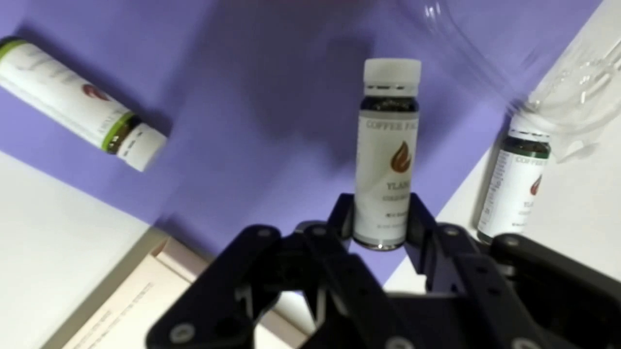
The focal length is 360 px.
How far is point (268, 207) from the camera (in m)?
0.21
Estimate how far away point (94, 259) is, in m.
0.21
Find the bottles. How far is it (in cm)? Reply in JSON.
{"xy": [386, 165], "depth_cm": 14.2}
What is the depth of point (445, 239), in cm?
12.3
